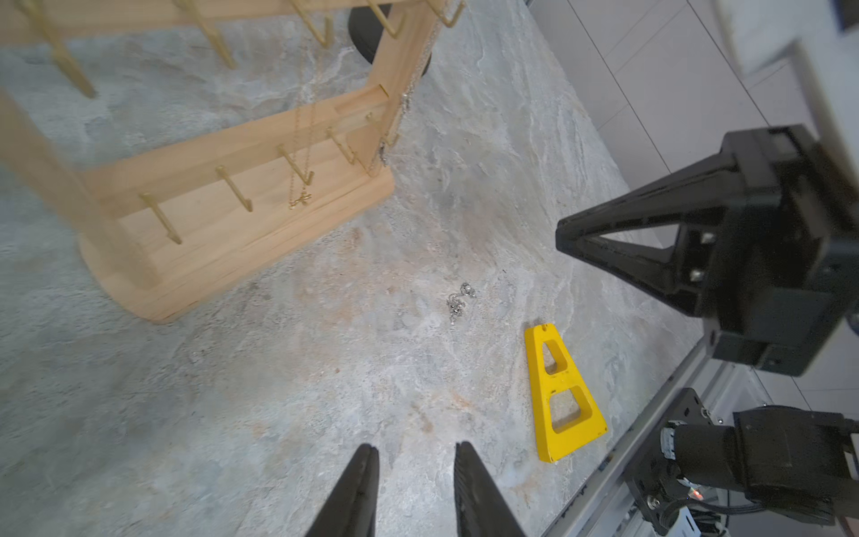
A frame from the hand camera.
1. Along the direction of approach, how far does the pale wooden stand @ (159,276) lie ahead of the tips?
12.6 cm
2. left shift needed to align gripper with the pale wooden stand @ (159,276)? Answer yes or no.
yes
